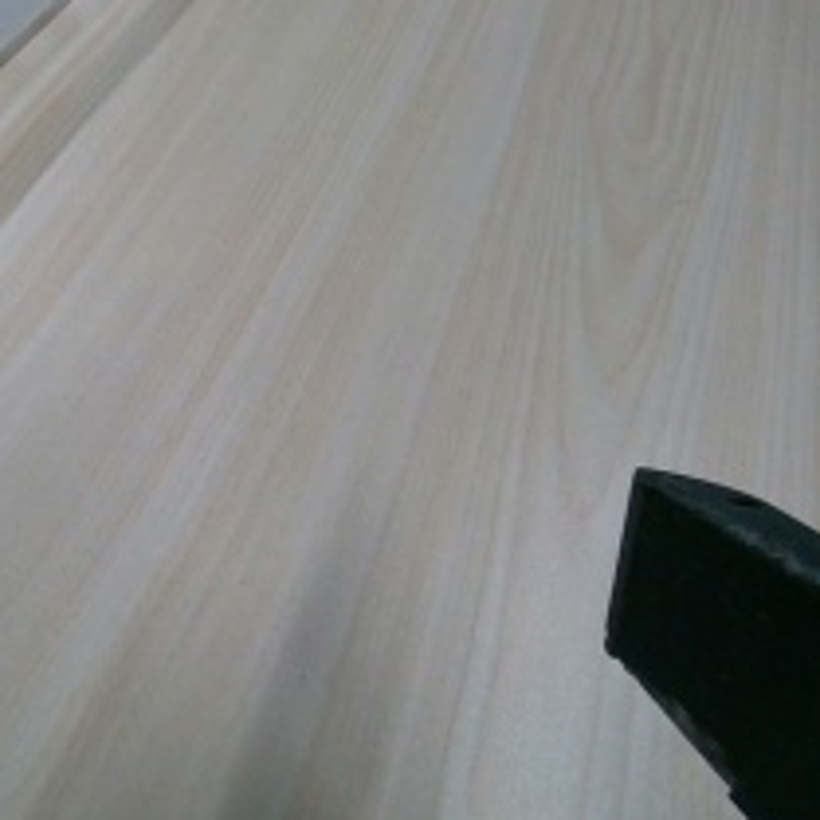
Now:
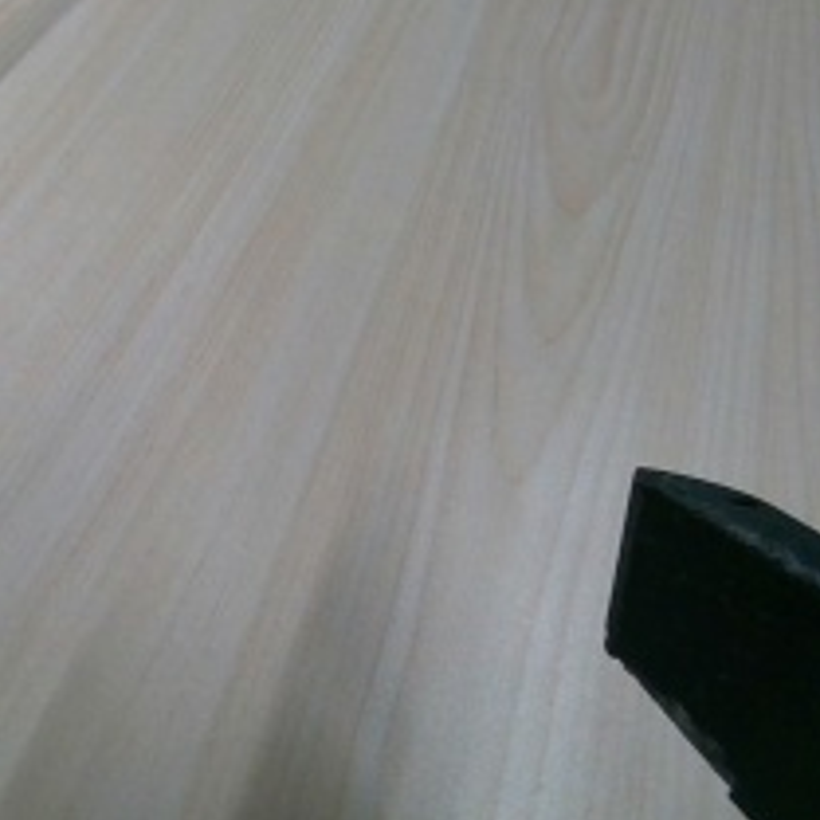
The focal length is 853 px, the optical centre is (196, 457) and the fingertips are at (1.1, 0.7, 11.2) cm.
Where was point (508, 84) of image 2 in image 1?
[558, 131]
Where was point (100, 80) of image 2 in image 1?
[172, 129]
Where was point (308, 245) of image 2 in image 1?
[376, 288]
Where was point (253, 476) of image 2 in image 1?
[335, 510]
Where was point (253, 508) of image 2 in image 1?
[336, 540]
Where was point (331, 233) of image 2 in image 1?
[398, 277]
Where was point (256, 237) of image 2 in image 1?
[328, 281]
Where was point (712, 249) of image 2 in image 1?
[762, 292]
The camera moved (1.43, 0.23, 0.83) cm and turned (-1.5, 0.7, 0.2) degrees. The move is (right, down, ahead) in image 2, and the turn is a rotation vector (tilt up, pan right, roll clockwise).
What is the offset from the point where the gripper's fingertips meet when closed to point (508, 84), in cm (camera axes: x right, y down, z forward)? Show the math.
Same point in image 1: (558, 131)
Lens distortion: small
With the camera's turn undone = (558, 131) rotated by (1.5, -0.7, -0.2) degrees = (548, 106)
Parallax in x = 548 - 508 = 40 px
Pixels from centre = 548 - 196 = 352 px
Depth = (focal length * move right - pixels from centre * move ahead) / parallax = (853 * 1.43 - 352 * 0.83) / 40 = (1219.79 - 292.16) / 40 = 927.63 / 40 = 23.2 cm
Right of the camera = (x - centre x) * depth / focal length = (508 - 196) * 23.2 / 853 = 8.5 cm
Down from the camera = (y - centre y) * depth / focal length = (84 - 457) * 23.2 / 853 = -10.1 cm
Offset = (right, down, depth) - fingertips = (8.5, -10.1, 23.2) - (1.1, 0.7, 11.2) = (7.4, -10.8, 12.0) cm
Between the fingers? no
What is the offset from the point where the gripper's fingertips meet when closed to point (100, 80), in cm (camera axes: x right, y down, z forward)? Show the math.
Same point in image 1: (172, 129)
Lens distortion: small
With the camera's turn undone = (172, 129) rotated by (1.5, -0.7, -0.2) degrees = (160, 103)
Parallax in x = 160 - 100 = 60 px
Pixels from centre = 160 - 196 = -36 px
Depth = (focal length * move right - pixels from centre * move ahead) / parallax = (853 * 1.43 - (-36) * 0.83) / 60 = (1219.79 - (-29.88)) / 60 = 1249.67 / 60 = 20.8 cm
Right of the camera = (x - centre x) * depth / focal length = (100 - 196) * 20.8 / 853 = -2.3 cm
Down from the camera = (y - centre y) * depth / focal length = (80 - 457) * 20.8 / 853 = -9.2 cm
Offset = (right, down, depth) - fingertips = (-2.3, -9.2, 20.8) - (1.1, 0.7, 11.2) = (-3.4, -9.9, 9.6) cm
Between the fingers? no
